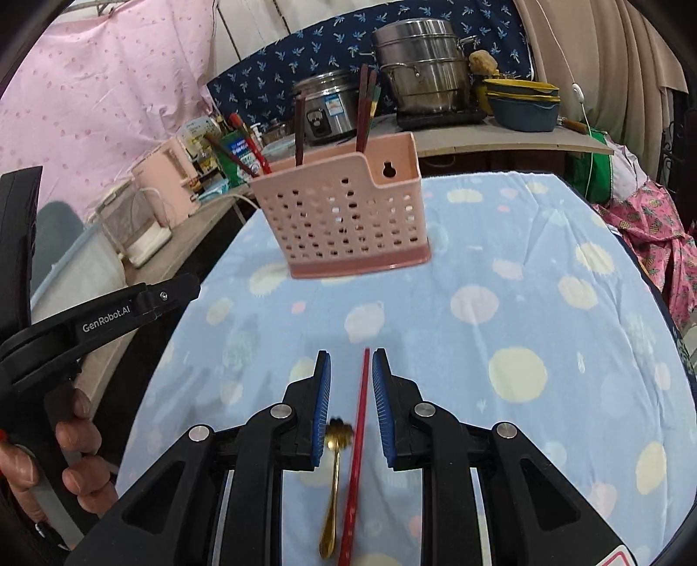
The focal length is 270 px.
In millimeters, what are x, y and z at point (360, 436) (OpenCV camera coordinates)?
(8, 114, 192)

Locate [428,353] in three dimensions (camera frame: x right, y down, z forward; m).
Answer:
(0.069, 0.054, 0.227)

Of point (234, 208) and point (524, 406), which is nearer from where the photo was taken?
point (524, 406)

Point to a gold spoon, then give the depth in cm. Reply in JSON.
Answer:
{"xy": [334, 470], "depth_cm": 17.8}

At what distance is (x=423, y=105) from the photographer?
2.106ft

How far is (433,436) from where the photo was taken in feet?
0.211

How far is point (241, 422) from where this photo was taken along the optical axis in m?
0.227

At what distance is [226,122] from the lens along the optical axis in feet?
3.449

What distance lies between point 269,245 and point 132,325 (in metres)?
0.368

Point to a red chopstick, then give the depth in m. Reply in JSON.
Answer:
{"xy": [357, 449], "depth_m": 0.186}

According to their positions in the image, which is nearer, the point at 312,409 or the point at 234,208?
the point at 312,409

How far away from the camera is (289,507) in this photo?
0.528 ft

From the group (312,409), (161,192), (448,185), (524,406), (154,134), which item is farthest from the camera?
(154,134)

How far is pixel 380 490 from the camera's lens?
0.519 feet

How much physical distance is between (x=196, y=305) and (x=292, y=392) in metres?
0.376

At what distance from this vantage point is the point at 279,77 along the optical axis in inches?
34.70

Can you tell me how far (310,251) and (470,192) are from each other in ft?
0.950

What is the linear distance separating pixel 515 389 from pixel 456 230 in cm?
22.8

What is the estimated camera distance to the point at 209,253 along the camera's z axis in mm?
675
